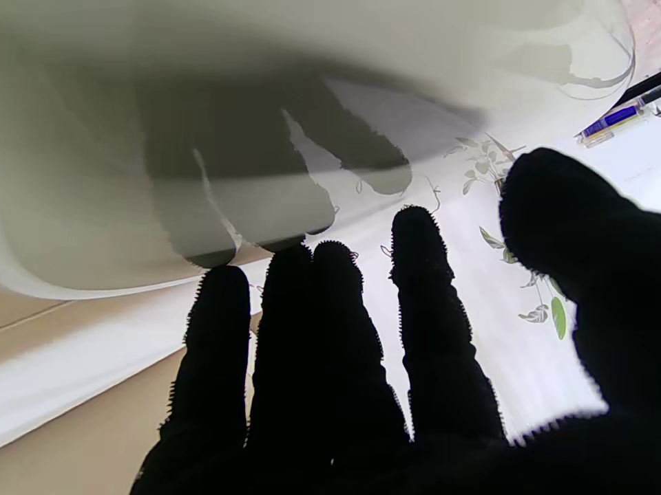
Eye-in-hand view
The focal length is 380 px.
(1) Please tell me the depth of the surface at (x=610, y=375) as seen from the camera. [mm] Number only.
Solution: 57
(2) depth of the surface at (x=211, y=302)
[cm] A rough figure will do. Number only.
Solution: 11
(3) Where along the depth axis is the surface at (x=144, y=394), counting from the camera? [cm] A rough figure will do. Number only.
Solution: 37
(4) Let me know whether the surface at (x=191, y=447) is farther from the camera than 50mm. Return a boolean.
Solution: true
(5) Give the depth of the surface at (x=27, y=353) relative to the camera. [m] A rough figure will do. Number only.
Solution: 0.32
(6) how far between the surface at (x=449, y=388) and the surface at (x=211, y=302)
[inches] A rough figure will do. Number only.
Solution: 3
